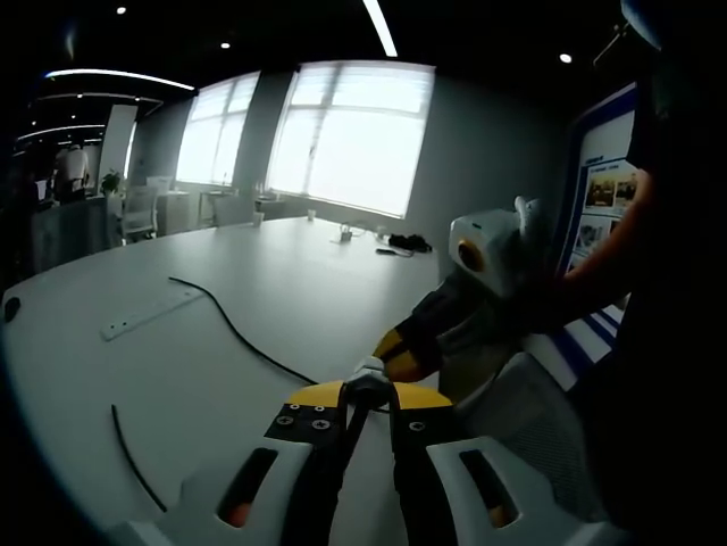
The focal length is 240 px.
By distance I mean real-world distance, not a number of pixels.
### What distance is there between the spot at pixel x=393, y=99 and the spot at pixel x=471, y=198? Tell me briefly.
~4.5 ft

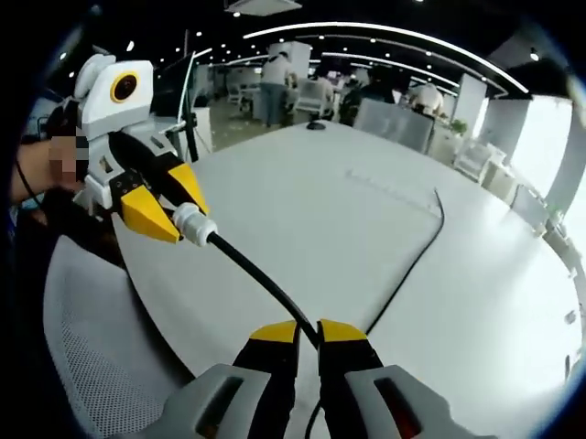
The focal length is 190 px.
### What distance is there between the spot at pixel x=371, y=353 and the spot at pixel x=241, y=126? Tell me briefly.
~12.9 ft

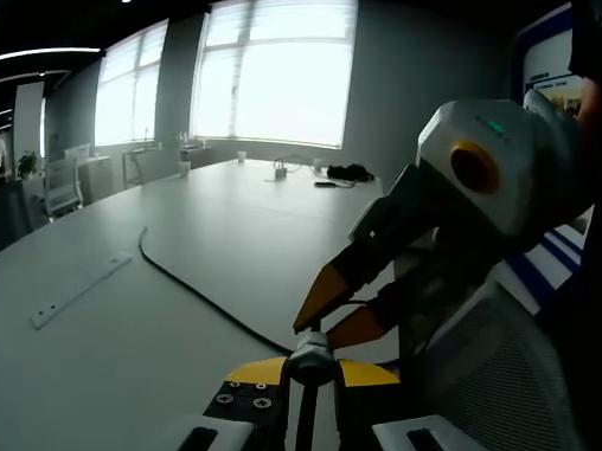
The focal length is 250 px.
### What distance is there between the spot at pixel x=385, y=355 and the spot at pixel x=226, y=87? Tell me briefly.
~9.8 ft

